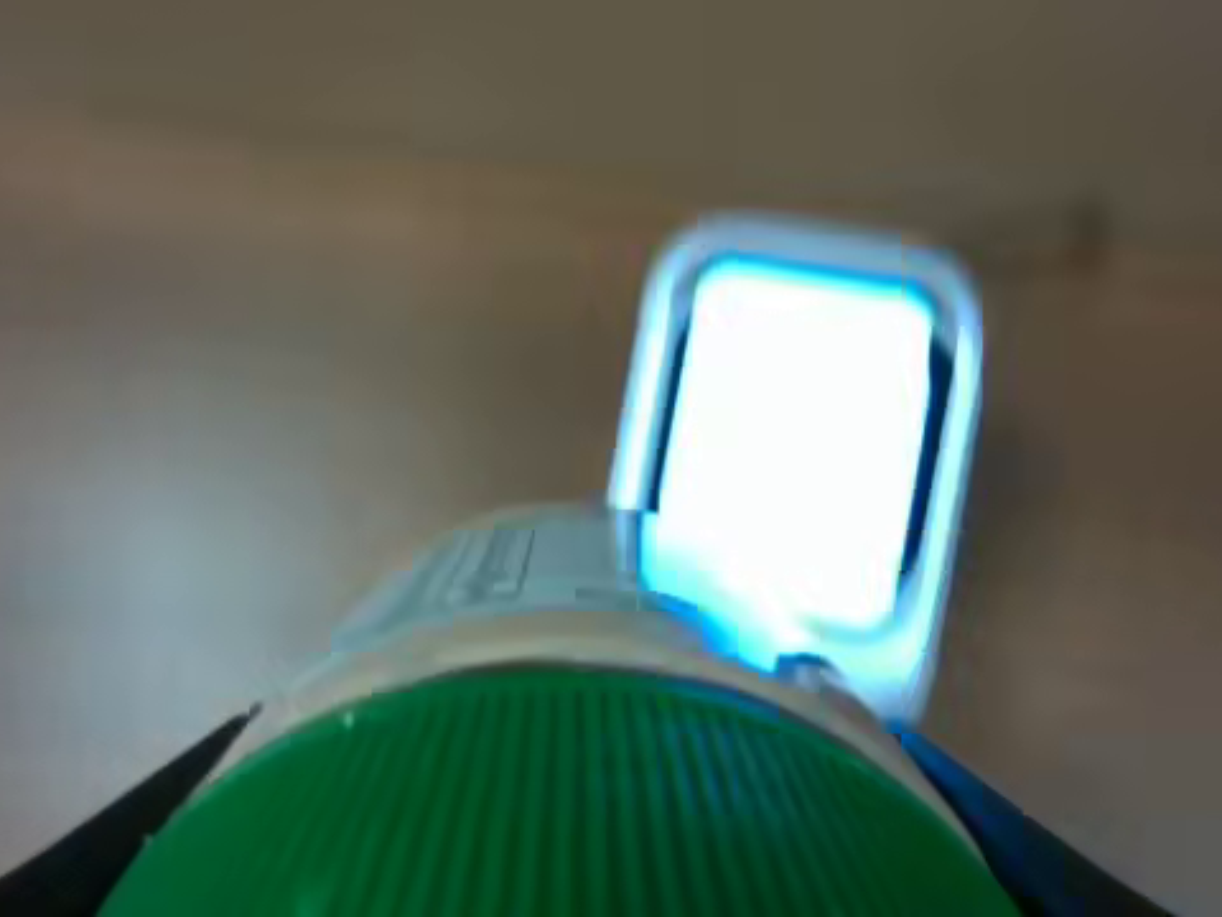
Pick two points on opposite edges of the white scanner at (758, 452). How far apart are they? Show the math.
True size ~ 9.0 cm
Opposite edges: (620, 428), (966, 490)
Apparent size = sqrt((966 - 620)**2 + (490 - 428)**2) = 352 px
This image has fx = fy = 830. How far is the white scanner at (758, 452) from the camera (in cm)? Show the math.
Depth = focal length * true size / apparent size = 830 * 9.0 / 352 = 21.2 cm
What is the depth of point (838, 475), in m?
0.212
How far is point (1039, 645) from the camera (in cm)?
26.5
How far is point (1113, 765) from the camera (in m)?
0.253
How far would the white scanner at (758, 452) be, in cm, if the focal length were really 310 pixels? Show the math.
Depth = focal length * true size / apparent size = 310 * 9.0 / 352 = 7.9 cm
